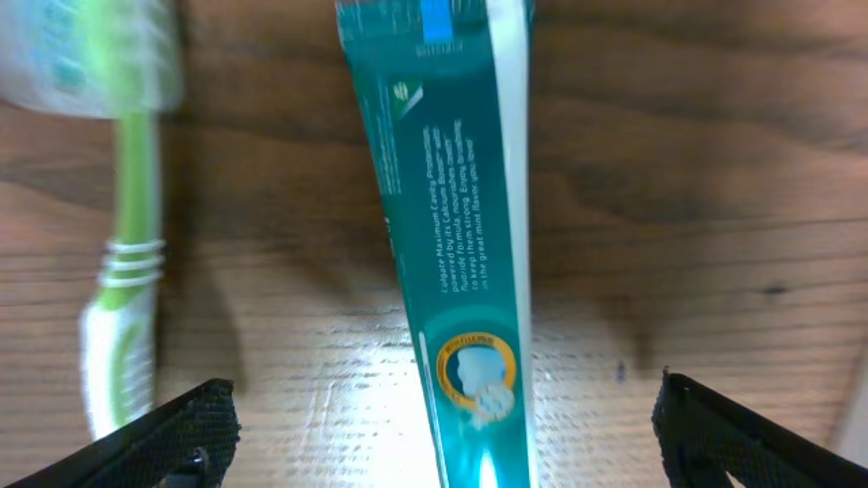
Would moving the gripper leftward in the image take it from the toothbrush at pixel (128, 27) toward the teal toothpaste tube at pixel (436, 52)?
Answer: No
Reading the camera's view from left to right, is the gripper reached before the toothbrush at pixel (128, 27)?
Answer: No
